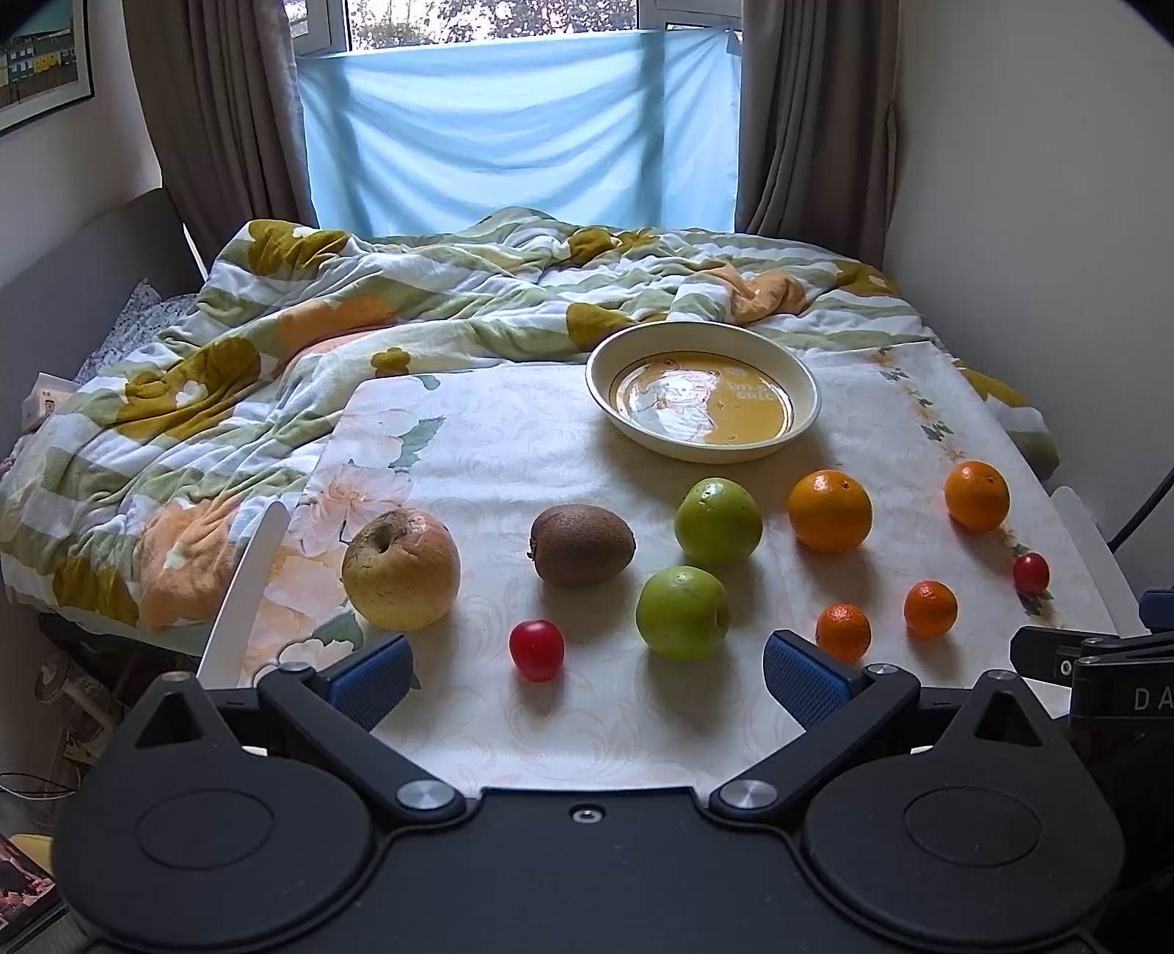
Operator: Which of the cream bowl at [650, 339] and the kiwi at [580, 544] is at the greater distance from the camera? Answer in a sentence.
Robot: Between the cream bowl at [650, 339] and the kiwi at [580, 544], the more distant from the lens is the cream bowl.
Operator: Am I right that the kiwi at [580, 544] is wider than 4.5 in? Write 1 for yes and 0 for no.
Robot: 0
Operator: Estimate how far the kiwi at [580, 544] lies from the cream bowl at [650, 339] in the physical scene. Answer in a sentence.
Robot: In the real scene, the cream bowl at [650, 339] and the kiwi at [580, 544] are separated by 10.4 in, point to point.
